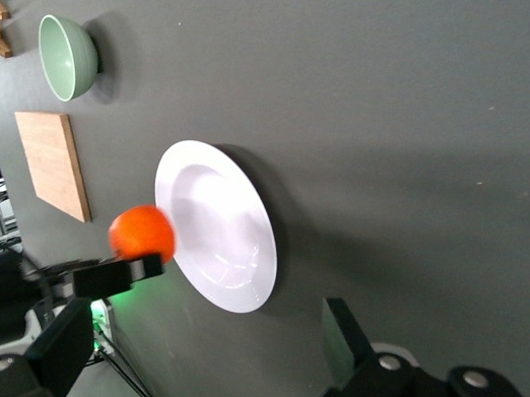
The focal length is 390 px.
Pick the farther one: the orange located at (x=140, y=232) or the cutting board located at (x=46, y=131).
The cutting board.
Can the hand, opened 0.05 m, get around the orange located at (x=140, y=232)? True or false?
False.
